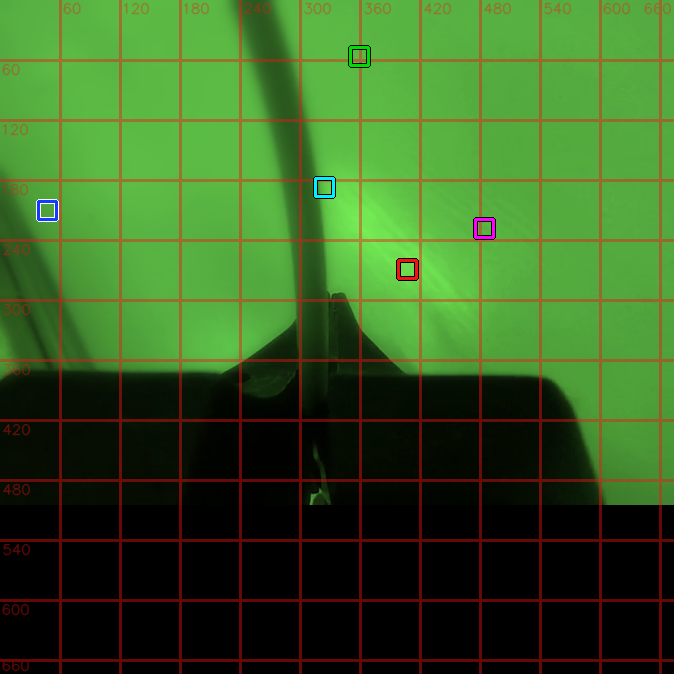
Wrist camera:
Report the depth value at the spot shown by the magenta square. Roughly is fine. Approx. 203 mm
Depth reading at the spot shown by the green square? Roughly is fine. Approx. 252 mm
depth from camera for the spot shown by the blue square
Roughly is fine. Approx. 297 mm
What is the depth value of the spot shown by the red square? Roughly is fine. Approx. 209 mm
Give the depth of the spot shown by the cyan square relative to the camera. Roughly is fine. Approx. 235 mm
